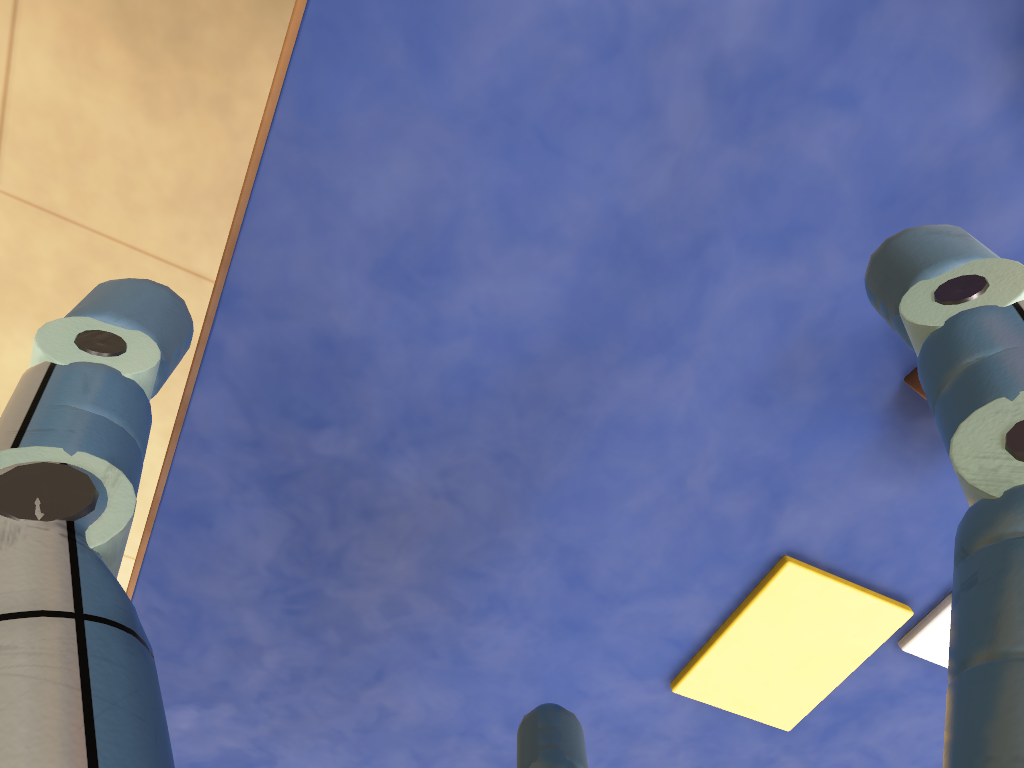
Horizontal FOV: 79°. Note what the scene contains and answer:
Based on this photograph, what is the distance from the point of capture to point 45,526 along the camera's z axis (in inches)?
2.49

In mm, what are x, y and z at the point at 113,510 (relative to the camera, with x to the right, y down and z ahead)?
(-45, 14, 70)

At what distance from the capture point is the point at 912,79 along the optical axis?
262 mm

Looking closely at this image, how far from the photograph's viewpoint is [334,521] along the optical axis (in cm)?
36.4

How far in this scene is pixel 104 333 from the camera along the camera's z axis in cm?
9.5

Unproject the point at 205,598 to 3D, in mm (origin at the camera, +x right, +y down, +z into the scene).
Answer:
(-194, 135, 391)

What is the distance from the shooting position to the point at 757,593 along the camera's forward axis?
38.5 centimetres

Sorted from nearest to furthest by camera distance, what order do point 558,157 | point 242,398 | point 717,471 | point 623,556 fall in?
1. point 558,157
2. point 242,398
3. point 717,471
4. point 623,556

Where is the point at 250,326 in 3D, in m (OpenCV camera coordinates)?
(-0.131, -0.029, 0.309)

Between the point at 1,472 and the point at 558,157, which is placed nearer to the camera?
the point at 1,472

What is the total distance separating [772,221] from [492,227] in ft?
0.428

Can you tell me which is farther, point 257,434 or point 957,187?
point 257,434

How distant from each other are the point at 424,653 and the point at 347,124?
0.328 meters

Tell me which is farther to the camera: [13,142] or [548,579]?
[13,142]

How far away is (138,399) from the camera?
0.295ft

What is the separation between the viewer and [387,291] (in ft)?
0.990

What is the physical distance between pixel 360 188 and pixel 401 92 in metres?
0.045

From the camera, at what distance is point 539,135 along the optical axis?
271mm

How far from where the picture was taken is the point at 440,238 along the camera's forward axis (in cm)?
29.0

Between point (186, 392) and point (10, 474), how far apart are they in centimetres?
37.3

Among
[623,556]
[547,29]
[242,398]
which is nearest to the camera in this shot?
[547,29]

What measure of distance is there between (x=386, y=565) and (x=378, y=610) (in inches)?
1.53

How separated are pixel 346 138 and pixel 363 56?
33 mm
